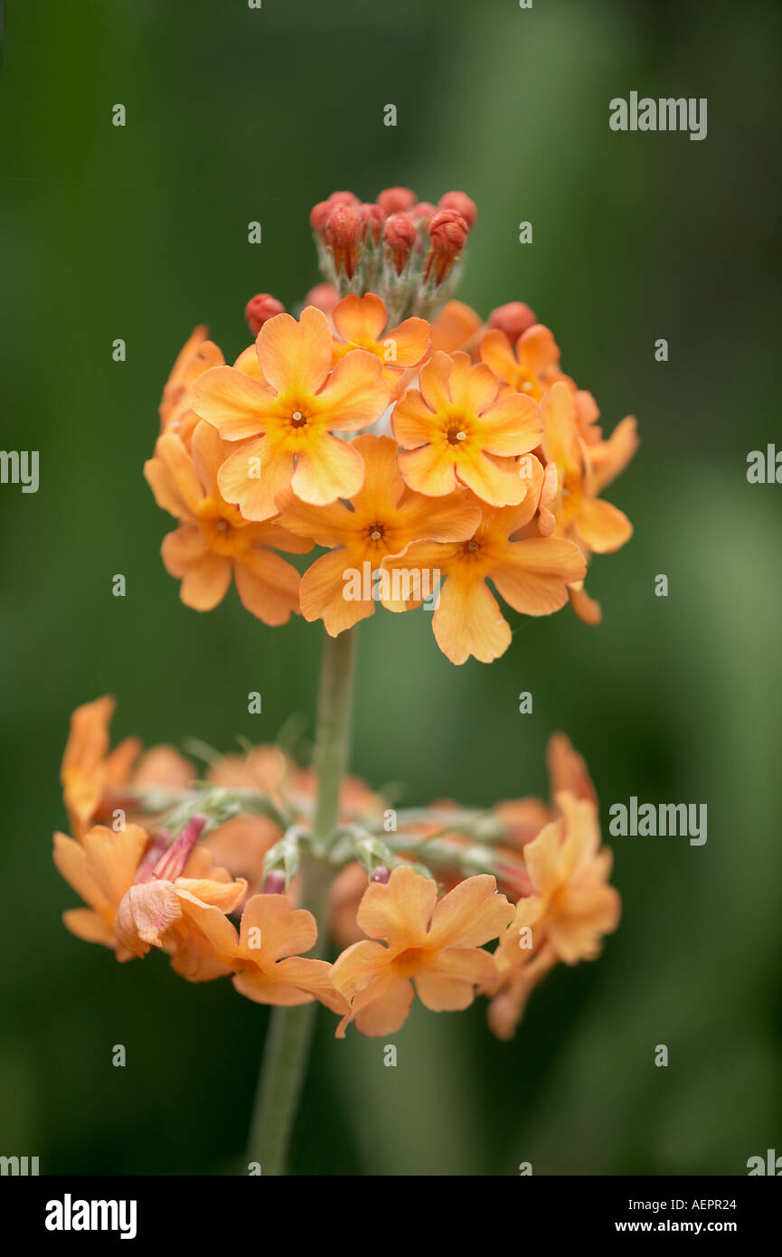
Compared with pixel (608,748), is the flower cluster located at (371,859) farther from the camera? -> no
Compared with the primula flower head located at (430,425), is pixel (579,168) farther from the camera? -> yes
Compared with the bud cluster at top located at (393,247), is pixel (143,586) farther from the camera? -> yes
